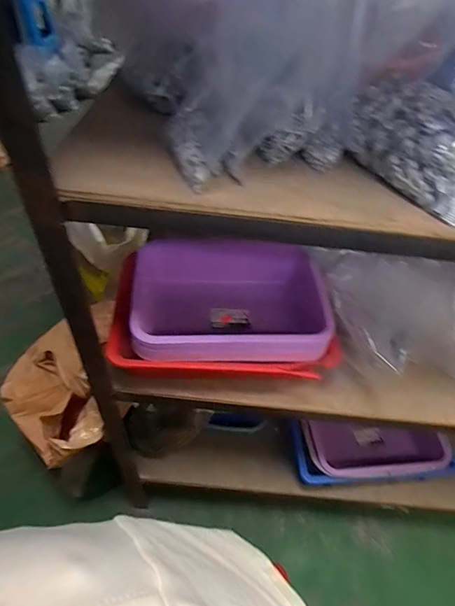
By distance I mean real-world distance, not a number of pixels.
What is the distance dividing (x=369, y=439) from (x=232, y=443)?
348mm

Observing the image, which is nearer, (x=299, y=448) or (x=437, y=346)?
(x=437, y=346)

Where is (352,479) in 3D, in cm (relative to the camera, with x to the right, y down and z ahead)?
(28.1, 39.7, 92.6)

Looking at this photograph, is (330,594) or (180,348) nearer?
(180,348)

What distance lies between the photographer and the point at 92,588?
13.5 centimetres

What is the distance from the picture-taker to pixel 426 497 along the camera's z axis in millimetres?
975

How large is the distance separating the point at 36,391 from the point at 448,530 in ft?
3.66

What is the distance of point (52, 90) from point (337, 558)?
9.040 feet

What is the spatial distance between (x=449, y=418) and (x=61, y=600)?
706 mm

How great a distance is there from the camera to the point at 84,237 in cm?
111.0

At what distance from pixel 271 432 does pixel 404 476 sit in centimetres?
32.8

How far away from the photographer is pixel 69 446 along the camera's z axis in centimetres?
79.1

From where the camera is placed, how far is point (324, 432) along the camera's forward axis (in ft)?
3.50

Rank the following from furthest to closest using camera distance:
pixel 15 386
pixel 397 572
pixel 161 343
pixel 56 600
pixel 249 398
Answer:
pixel 397 572, pixel 15 386, pixel 249 398, pixel 161 343, pixel 56 600

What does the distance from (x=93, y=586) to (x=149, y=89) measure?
52.2 cm

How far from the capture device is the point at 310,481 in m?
0.92

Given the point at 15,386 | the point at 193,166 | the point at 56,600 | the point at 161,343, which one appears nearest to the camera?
the point at 56,600

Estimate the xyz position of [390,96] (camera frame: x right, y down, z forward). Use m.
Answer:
(0.197, -0.249, 0.498)

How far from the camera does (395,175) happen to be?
1.460 ft

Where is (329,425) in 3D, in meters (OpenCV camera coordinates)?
(0.265, 0.319, 1.071)

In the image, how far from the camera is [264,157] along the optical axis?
1.562 ft

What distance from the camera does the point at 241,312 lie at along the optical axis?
72.9 centimetres

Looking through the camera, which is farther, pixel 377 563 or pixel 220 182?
pixel 377 563
